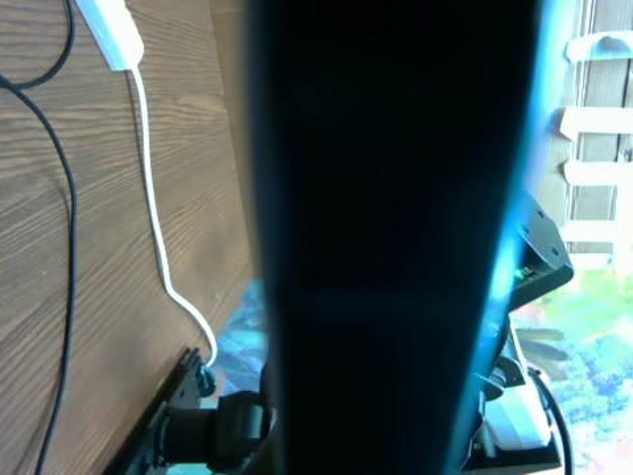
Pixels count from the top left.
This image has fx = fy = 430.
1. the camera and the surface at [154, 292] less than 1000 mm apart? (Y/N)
Y
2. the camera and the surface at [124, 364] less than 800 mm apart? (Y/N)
Y
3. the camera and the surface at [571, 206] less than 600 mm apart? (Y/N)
N
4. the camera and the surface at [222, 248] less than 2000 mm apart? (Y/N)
Y
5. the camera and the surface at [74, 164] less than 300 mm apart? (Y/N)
N
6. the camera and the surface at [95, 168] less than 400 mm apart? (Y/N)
N
